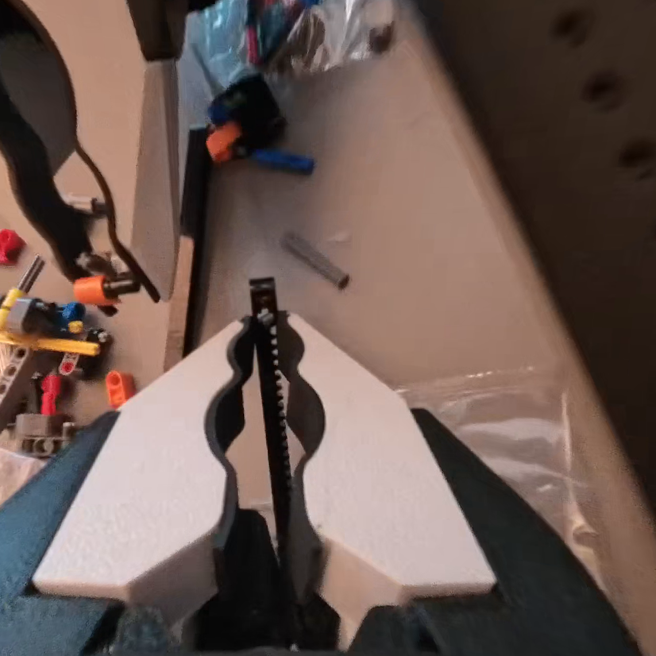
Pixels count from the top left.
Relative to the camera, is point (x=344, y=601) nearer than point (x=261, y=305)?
yes

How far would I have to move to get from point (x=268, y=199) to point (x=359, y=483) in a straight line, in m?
Just about 0.135 m.

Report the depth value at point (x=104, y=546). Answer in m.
Its depth is about 0.061 m.

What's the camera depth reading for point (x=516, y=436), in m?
Depth: 0.153 m.

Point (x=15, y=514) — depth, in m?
It's roughly 0.064 m from the lens.

